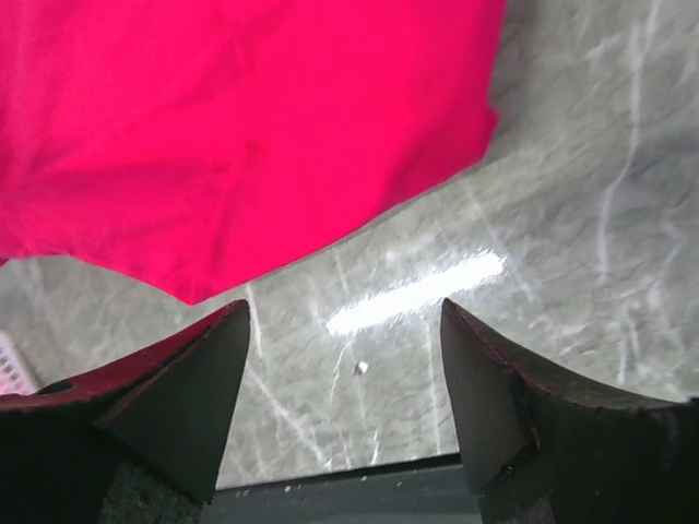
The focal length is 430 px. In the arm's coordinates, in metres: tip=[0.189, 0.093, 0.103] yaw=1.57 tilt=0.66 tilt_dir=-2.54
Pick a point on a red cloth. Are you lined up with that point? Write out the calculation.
Red cloth: at (192, 144)
Where the gripper would land, going straight down: (424, 237)
Error right in the picture ≈ -0.154 m
Error up in the picture ≈ 0.046 m
Picture right, in the arm's axes = (cos(yaw), sin(yaw)) = (cos(1.57), sin(1.57)) = (0.001, 1.000)
Picture up, in the arm's axes = (-sin(yaw), cos(yaw)) = (-1.000, 0.001)
Move = error right × picture right + error up × picture up = -0.154 × (0.001, 1.000) + 0.046 × (-1.000, 0.001) = (-0.046, -0.154) m
Target = tip + move = (0.189, 0.093) + (-0.046, -0.154) = (0.143, -0.061) m
Length of the move = √((-0.046)² + (-0.154)²) = 0.161 m
Lined up (within 0.02 m)? 0.161 ≥ 0.02, so no
